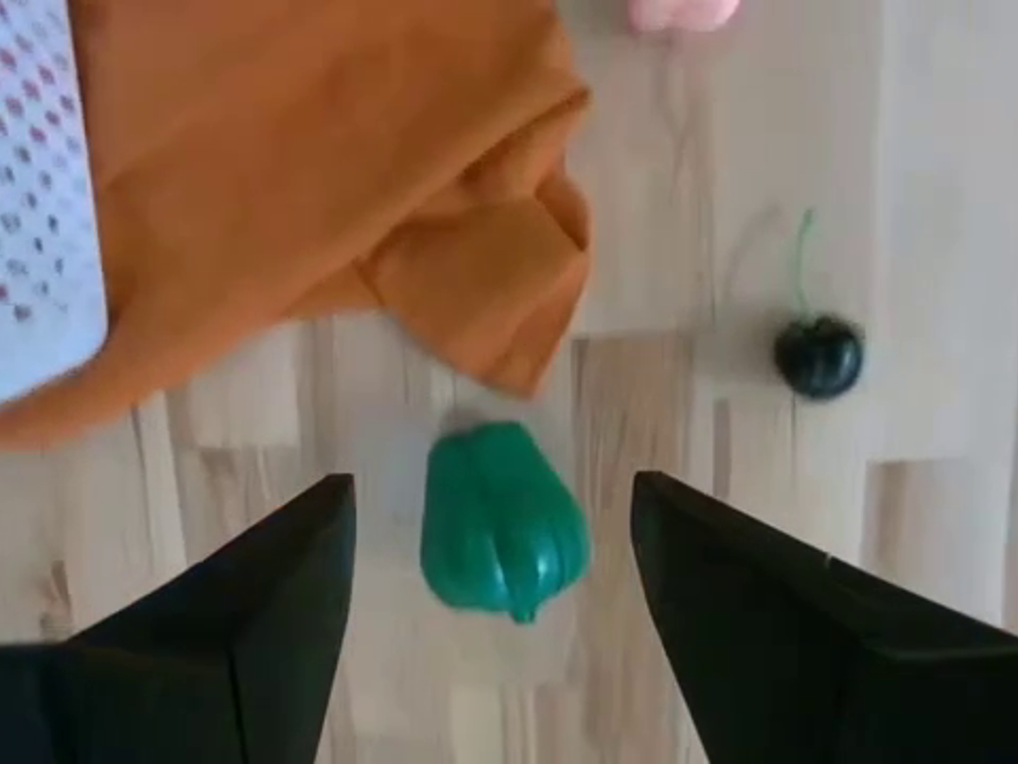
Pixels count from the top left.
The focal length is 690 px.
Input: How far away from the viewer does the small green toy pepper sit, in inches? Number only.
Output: 7.3
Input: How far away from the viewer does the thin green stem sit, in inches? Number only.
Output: 8.1
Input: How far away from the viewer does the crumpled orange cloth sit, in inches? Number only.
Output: 7.7
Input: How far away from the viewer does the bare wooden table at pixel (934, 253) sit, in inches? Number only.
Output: 8.0
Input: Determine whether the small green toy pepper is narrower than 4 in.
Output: yep
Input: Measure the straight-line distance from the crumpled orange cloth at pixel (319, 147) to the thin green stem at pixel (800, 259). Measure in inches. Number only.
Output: 5.8
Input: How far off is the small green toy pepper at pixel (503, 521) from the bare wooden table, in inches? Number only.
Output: 6.0
